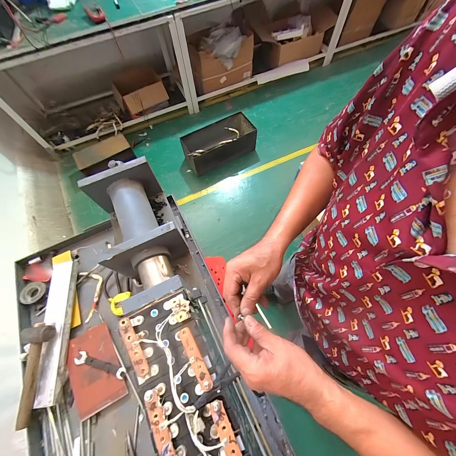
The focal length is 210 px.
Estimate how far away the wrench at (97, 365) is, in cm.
62.3
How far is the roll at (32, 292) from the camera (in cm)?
71.9
